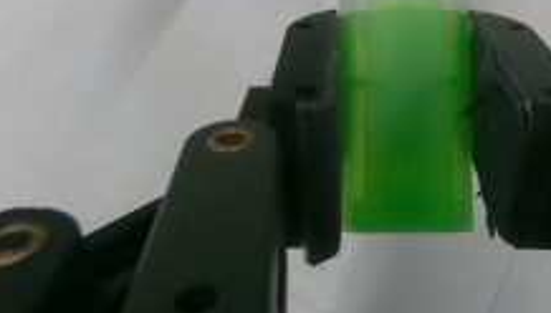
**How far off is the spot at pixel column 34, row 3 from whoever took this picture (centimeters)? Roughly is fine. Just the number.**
20

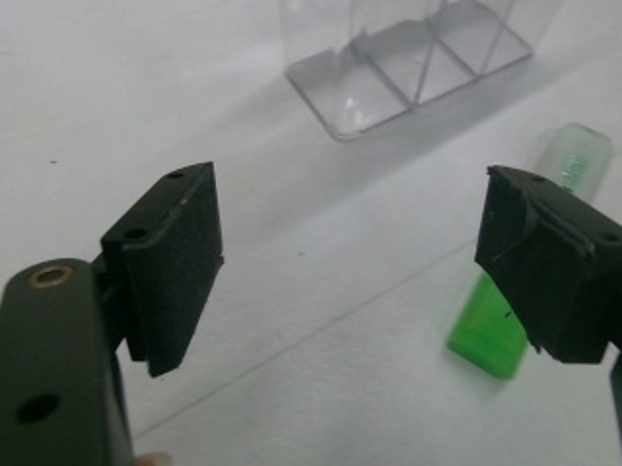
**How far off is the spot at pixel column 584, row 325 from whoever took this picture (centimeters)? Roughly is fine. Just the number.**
8

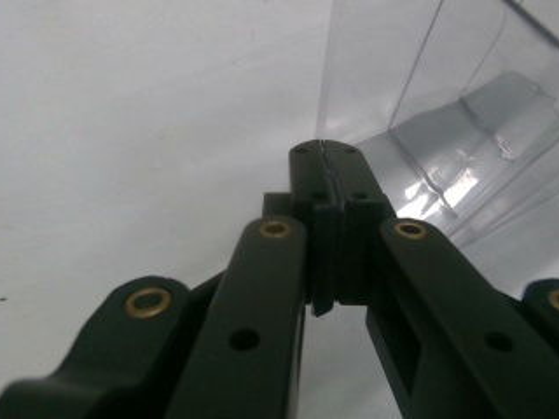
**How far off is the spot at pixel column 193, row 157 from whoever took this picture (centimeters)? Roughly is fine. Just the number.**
16

